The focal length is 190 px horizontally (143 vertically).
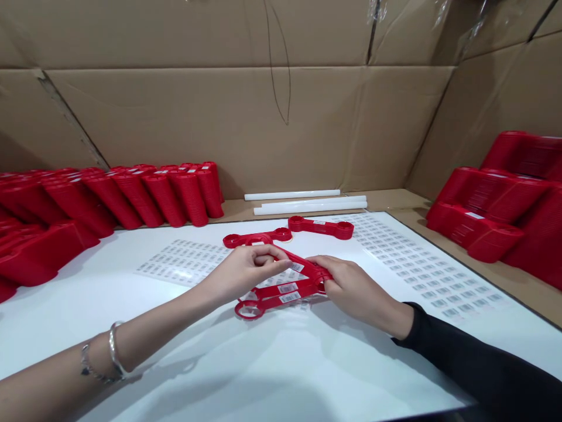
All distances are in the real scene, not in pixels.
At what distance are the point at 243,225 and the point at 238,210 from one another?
0.123 meters

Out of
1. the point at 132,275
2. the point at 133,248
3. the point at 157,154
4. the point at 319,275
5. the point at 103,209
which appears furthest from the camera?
the point at 157,154

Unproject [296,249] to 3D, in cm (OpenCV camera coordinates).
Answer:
(3.3, 10.7, 39.3)

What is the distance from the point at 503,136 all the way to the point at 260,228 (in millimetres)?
558

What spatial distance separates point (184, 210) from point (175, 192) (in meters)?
0.067

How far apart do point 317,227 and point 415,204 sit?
0.362 metres

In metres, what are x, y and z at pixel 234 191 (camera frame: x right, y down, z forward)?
(-0.155, -0.085, 0.630)

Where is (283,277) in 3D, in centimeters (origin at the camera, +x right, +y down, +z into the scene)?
(0.4, 15.1, 32.7)

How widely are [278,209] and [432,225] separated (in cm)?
37.8

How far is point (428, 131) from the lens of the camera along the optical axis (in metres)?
0.564

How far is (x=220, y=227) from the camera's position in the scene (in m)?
0.488

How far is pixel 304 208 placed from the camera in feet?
1.768

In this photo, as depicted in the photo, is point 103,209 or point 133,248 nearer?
point 133,248

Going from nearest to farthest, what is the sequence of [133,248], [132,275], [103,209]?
[132,275], [133,248], [103,209]

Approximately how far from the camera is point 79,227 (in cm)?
42.0

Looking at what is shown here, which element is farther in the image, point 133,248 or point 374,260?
point 133,248

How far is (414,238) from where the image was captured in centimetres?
41.4

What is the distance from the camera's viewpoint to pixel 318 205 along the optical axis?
546 mm

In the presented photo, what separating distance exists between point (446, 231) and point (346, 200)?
9.80 inches

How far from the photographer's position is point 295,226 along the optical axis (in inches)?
17.68

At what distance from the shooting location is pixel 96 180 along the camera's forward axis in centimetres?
40.9

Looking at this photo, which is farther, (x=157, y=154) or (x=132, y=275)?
(x=157, y=154)

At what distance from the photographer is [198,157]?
1.792 feet
